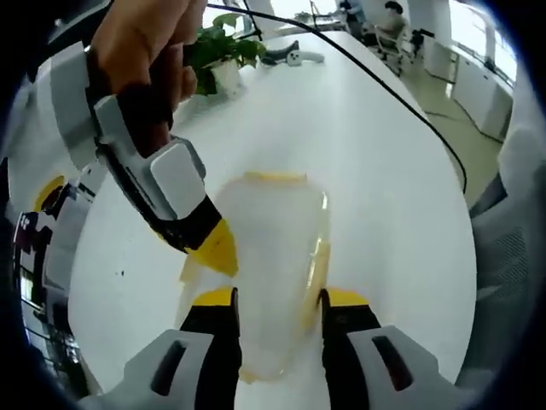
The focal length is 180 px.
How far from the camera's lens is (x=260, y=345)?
155mm

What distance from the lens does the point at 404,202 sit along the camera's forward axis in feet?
0.625

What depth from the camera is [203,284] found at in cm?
20.7

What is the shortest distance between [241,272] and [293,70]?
1.958 feet

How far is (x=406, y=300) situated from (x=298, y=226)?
0.157 meters

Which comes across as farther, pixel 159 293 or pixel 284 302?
pixel 159 293

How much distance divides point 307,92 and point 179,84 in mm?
384

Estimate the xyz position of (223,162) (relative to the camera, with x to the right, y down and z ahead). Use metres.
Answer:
(-0.098, -0.077, 0.311)

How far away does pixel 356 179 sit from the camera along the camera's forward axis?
0.740 feet

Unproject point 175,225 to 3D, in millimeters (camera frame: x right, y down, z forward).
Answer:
(-51, 10, 80)

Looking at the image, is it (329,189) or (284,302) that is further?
(329,189)

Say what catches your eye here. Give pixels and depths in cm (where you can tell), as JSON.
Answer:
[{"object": "white bench", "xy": [376, 171], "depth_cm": 22.3}, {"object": "potted plant", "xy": [221, 53]}, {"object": "food container", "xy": [275, 256], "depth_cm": 20.4}]

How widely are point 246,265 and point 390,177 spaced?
222mm

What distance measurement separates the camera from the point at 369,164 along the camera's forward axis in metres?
0.231

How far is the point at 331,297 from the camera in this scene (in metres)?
0.092

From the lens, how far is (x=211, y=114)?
1.447 feet

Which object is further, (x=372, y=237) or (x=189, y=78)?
(x=372, y=237)

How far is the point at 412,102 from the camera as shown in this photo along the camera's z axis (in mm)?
278
